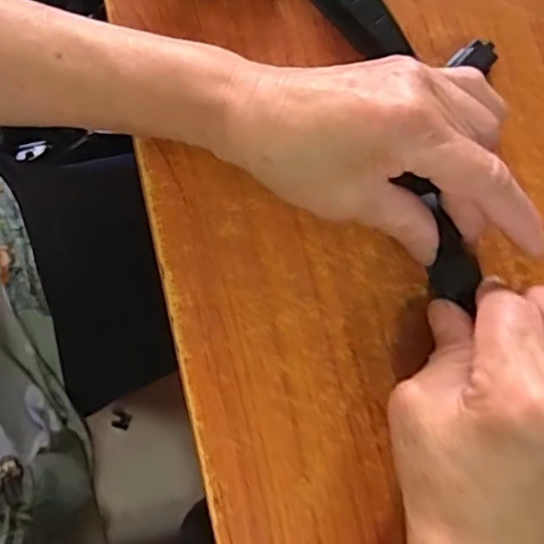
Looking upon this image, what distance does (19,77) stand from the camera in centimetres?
29.6

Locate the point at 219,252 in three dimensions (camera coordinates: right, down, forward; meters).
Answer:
(-0.028, -0.011, 0.335)

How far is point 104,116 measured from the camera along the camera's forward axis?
1.001ft

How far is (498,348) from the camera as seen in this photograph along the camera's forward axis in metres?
0.269

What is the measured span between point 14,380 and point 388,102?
26.4cm

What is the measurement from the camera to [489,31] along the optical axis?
368 millimetres

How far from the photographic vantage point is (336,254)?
13.49 inches

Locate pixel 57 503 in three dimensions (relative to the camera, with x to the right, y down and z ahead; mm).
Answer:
(-129, 135, 407)

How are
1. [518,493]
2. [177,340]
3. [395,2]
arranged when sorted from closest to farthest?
1. [518,493]
2. [177,340]
3. [395,2]

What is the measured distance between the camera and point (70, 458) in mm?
422

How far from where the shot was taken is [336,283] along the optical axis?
0.341m

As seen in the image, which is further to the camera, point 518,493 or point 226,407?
point 226,407

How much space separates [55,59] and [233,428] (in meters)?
0.194

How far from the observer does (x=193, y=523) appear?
86.4 centimetres

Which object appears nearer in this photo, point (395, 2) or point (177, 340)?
point (177, 340)

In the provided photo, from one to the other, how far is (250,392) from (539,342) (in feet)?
0.424

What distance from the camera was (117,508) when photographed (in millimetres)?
886

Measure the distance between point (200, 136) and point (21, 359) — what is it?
0.602 ft

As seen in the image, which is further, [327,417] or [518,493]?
[327,417]

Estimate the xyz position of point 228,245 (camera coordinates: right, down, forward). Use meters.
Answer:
(-0.023, -0.015, 0.335)

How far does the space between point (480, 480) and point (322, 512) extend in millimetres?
91

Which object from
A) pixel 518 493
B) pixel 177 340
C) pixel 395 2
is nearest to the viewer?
pixel 518 493

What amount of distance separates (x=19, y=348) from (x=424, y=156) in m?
0.255
